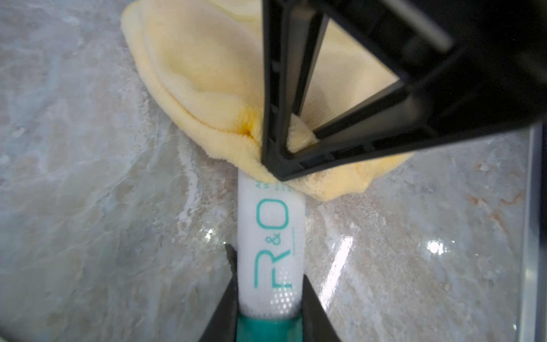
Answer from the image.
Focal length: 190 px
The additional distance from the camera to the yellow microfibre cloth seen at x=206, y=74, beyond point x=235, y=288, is 2 centimeters.
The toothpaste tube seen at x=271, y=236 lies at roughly 9 centimeters from the camera.
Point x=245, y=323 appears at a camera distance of 8 centimeters.
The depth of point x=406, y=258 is 12 centimeters.
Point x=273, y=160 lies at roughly 9 centimeters from the camera.
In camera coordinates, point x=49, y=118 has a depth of 11 centimeters.
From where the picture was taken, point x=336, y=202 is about 12 centimeters away.
